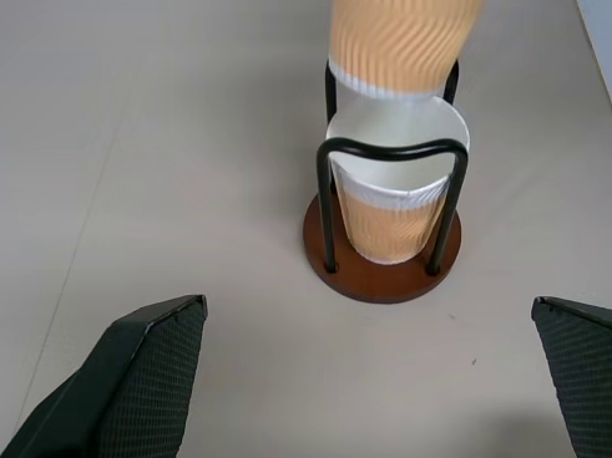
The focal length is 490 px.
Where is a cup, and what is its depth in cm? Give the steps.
Pixel: (400, 26)
Edges: (332, 36), (468, 36)
Size in the image = 468 − 332 = 136 px
Real size ≈ 5.3 cm
Depth = focal length × real size ÷ size in the image = 490 × 5.3 ÷ 136 = 19.1 cm
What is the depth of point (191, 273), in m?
0.327
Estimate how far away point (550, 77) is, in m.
0.389
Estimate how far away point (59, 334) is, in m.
0.315
